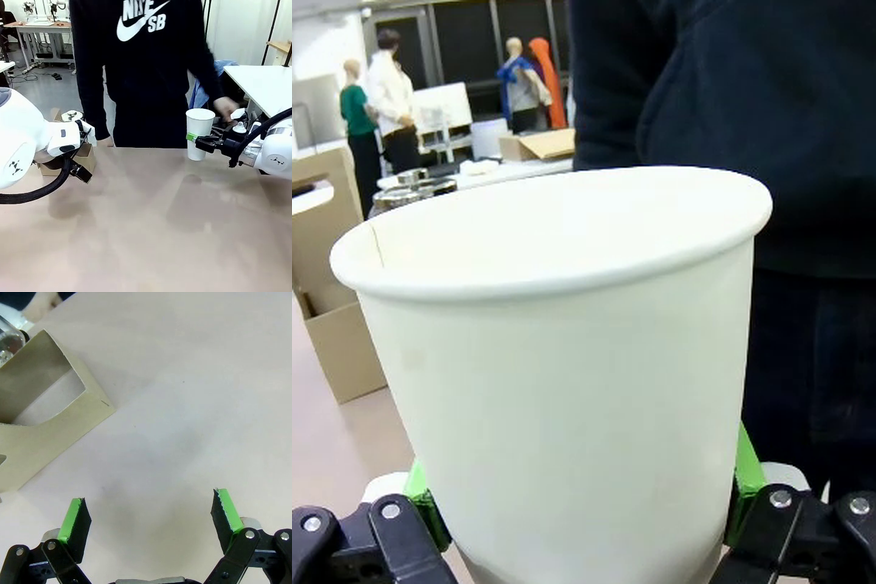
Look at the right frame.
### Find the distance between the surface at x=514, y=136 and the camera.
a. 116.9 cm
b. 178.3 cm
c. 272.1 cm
b

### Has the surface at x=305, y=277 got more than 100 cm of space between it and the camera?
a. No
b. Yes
a

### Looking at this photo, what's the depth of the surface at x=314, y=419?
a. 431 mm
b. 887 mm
a

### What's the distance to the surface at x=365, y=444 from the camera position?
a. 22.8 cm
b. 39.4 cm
b

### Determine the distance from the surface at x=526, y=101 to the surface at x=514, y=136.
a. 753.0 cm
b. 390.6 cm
b

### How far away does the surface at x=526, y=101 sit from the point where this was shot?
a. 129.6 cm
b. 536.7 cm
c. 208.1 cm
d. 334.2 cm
b

